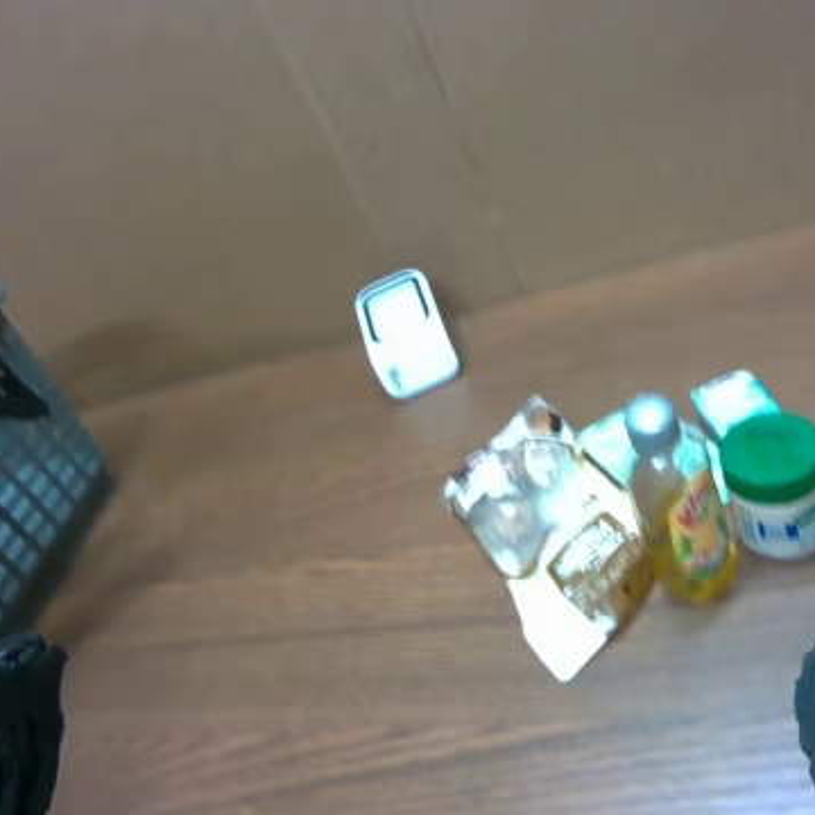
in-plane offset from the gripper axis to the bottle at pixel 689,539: Right 15 cm, down 20 cm
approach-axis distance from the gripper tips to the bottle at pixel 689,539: 32 cm
